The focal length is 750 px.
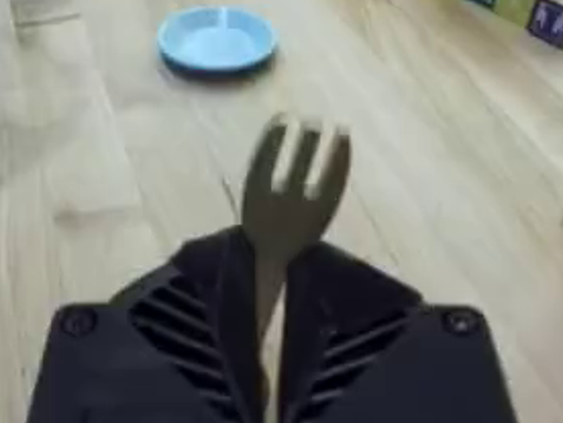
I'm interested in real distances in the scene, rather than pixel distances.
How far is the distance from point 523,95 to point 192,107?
206 millimetres

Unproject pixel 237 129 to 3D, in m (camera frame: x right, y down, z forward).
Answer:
(-0.026, -0.047, 0.433)

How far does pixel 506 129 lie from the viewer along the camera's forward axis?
1.457 ft

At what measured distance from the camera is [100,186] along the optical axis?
0.392 meters

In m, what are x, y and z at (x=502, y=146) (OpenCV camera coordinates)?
(0.126, -0.037, 0.432)

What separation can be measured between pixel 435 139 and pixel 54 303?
0.232 meters

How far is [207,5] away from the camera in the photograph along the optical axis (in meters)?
0.545

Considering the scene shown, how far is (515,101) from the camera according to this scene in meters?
0.466

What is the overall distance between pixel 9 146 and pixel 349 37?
0.783ft

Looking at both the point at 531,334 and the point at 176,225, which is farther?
the point at 176,225

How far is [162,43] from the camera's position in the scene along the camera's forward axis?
0.481 metres

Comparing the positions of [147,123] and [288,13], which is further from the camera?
[288,13]

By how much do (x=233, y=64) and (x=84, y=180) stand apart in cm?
12.8

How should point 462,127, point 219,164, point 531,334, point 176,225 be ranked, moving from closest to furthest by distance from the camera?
point 531,334
point 176,225
point 219,164
point 462,127

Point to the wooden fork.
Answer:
(286, 217)

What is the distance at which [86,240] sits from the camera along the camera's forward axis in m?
0.363

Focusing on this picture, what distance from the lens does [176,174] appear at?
0.401 m

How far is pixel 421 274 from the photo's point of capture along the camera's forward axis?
1.163 ft
